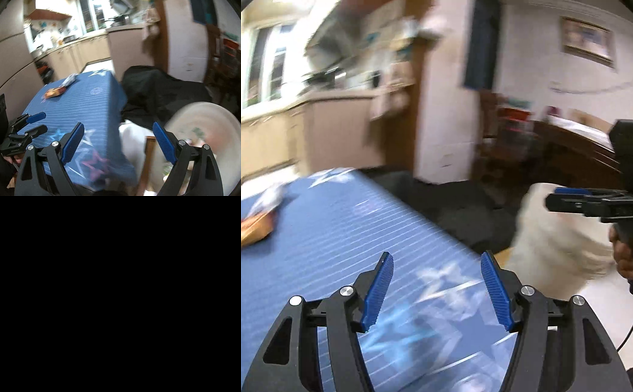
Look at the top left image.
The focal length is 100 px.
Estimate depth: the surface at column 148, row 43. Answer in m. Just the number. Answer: 0.978
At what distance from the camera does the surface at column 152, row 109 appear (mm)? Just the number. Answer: 813
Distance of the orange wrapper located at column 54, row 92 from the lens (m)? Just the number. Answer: 0.392
